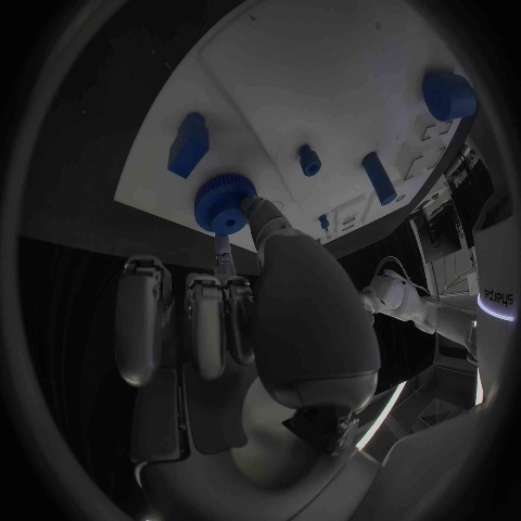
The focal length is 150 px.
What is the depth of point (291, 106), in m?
0.06
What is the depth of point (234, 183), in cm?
10.9
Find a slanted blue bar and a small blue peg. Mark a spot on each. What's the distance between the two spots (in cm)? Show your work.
Slanted blue bar: at (379, 177), depth ≈ 9.0 cm
Small blue peg: at (309, 162), depth ≈ 8.3 cm
Difference across the image ≈ 7.0 cm
Depth difference = 9.0 − 8.3 = 0.7 cm
Distance = √(difference across the image² + depth difference²) = √(7.0² + 0.7²) = 7.0 cm
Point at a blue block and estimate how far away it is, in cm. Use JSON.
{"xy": [186, 144], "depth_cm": 5.6}
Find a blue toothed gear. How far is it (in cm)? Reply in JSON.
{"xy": [225, 202], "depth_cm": 11.9}
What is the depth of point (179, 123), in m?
0.07
